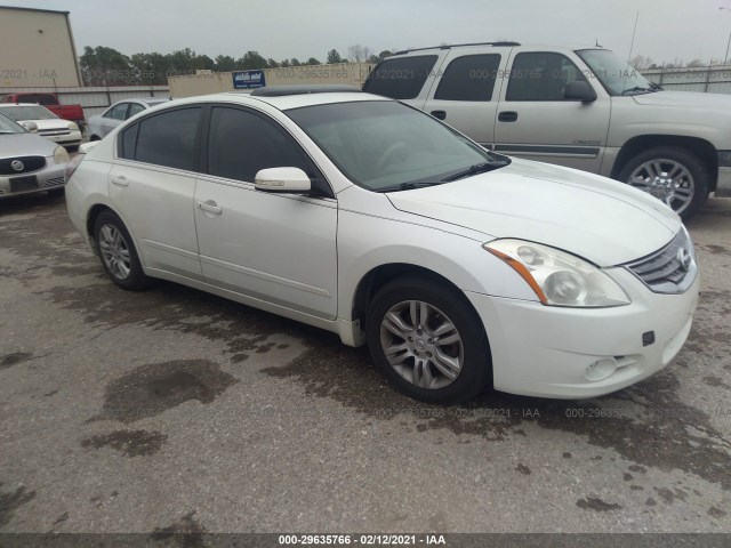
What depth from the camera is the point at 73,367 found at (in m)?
3.45

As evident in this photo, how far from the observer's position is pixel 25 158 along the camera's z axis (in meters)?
8.02

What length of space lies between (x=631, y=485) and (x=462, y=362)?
0.88m

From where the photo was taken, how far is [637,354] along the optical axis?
96.0 inches

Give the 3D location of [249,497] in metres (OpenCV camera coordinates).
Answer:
(-0.49, 0.94, 2.28)

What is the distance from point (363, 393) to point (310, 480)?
732 millimetres

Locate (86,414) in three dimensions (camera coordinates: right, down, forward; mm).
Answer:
(-1506, 761, 2914)

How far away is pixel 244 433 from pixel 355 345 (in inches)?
31.8

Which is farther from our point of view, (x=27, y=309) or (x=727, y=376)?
(x=27, y=309)

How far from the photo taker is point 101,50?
62656mm

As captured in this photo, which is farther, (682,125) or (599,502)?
(682,125)

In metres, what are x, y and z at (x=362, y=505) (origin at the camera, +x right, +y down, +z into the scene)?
(-0.01, 0.95, 2.22)

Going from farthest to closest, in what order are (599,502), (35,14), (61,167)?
(35,14) > (61,167) > (599,502)

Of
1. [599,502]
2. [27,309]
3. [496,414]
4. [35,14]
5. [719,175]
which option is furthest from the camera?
[35,14]

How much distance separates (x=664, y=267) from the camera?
2605 millimetres

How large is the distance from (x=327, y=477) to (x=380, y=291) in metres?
0.98

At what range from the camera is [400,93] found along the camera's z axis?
22.9ft

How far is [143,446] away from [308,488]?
2.95 ft

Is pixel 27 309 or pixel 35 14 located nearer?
pixel 27 309

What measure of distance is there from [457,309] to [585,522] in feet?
3.33

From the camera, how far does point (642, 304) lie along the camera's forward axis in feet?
7.91

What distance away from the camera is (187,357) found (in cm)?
351

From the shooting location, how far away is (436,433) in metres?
2.64
